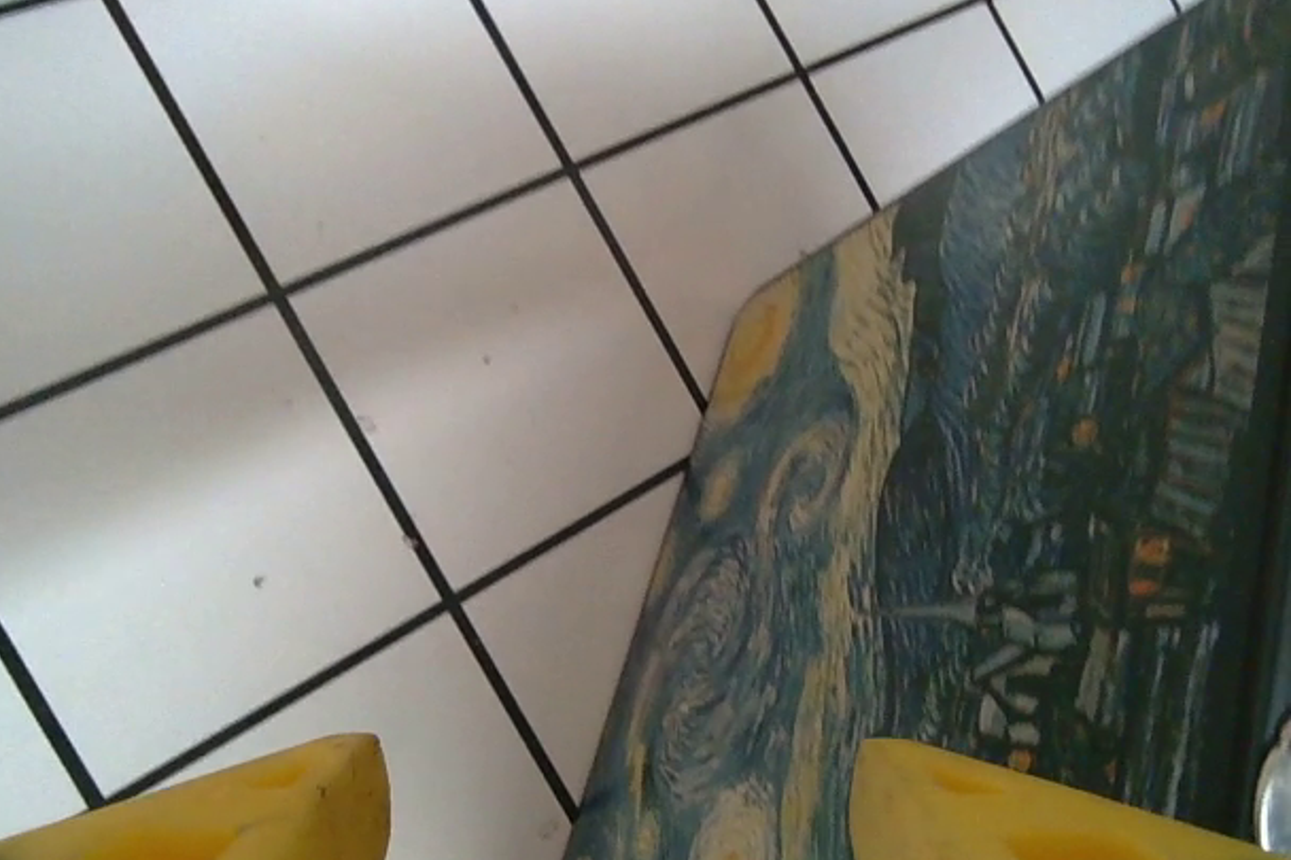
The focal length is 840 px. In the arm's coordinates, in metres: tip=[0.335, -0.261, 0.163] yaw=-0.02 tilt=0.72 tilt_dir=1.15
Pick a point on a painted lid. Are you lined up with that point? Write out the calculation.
Painted lid: pixel (952, 555)
Going straight down, the gripper lands at: (440, 689)
Offset right in the image ≈ 0.065 m
Offset up in the image ≈ 0.028 m
Image right, in the arm's axes = (cos(yaw), sin(yaw)) = (cos(-0.02), sin(-0.02)) = (1.000, -0.020)
Image up, in the arm's axes = (-sin(yaw), cos(yaw)) = (0.020, 1.000)
Move = offset right × image right + offset up × image up = 0.065 × (1.000, -0.020) + 0.028 × (0.020, 1.000) = (0.066, 0.027) m
New position = tip + move = (0.335, -0.261) + (0.066, 0.027) = (0.401, -0.234) m
Length of the move = √(0.066² + 0.027²) = 0.071 m
Lined up (within 0.02 m)? 0.071 ≥ 0.02, so no
